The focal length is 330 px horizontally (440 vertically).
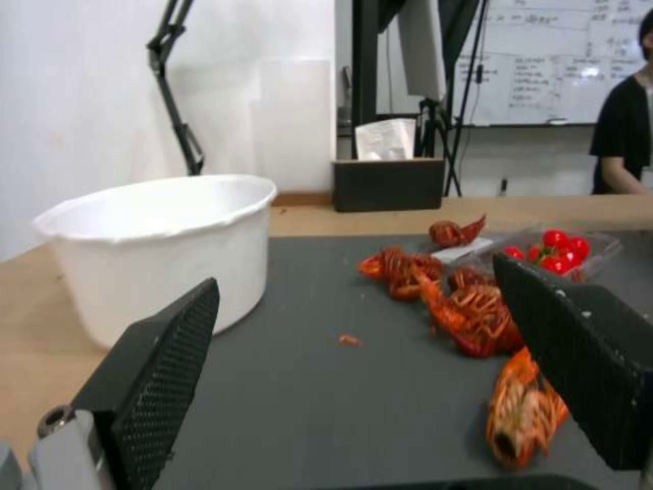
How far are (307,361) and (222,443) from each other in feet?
0.29

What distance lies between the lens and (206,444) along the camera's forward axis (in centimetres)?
21.4

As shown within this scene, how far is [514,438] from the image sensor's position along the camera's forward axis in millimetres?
184

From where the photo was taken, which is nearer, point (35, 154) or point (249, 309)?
point (249, 309)

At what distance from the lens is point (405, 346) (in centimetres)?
29.5

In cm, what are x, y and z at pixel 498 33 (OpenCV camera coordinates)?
(120.7, -112.4, 232.8)

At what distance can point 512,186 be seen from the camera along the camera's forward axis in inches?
109.98

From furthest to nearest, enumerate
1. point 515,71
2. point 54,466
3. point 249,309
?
1. point 515,71
2. point 249,309
3. point 54,466

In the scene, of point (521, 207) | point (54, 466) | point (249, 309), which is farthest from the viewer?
point (521, 207)

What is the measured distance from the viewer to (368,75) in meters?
0.85

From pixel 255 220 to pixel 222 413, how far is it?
124 millimetres

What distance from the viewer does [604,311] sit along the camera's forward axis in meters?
0.08

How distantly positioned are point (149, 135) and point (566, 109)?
2.81 meters

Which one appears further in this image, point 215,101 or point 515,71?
point 515,71

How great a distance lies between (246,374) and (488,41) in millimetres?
2667

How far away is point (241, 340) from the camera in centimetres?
31.0

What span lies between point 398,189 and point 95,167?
69.6 centimetres

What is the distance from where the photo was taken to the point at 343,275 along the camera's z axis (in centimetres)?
42.4

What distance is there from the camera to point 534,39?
7.652 ft

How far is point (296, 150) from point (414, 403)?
558mm

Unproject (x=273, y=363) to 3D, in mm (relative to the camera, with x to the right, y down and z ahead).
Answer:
(-44, 73, 280)

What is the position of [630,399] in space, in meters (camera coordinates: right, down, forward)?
(0.063, 0.024, 0.069)
